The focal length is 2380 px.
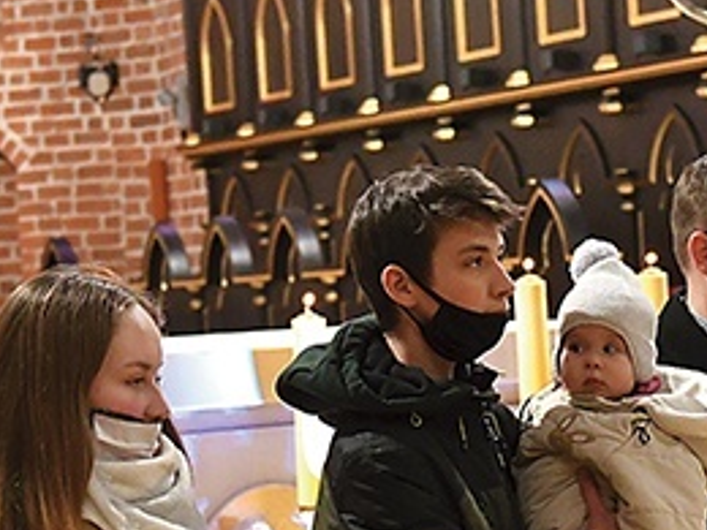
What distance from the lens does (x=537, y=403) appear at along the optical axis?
9.17ft

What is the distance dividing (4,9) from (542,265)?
5628mm

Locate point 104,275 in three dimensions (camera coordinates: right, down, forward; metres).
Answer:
(-0.26, 0.01, 2.56)

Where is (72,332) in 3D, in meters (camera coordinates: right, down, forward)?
(-0.29, 0.07, 2.45)

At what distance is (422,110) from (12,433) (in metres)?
7.66

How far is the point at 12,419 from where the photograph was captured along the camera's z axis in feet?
7.98

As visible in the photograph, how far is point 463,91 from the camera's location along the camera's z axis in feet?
32.0

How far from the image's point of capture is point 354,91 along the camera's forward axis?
1072 centimetres

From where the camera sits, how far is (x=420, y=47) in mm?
10124

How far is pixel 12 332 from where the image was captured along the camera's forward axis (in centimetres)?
246

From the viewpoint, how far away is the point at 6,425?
243cm

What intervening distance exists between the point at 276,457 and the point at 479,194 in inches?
115

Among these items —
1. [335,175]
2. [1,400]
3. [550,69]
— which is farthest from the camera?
[335,175]

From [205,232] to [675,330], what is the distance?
9.52m

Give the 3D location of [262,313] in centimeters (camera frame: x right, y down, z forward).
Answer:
(-42, 23, 1116)

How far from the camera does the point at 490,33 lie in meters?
9.58

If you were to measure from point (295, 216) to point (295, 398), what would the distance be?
800 cm

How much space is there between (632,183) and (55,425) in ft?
21.1

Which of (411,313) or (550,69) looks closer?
(411,313)

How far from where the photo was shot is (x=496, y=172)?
9645mm

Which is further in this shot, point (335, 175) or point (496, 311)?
point (335, 175)

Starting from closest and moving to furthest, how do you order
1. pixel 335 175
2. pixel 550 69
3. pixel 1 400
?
pixel 1 400 → pixel 550 69 → pixel 335 175

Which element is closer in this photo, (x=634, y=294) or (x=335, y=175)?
(x=634, y=294)
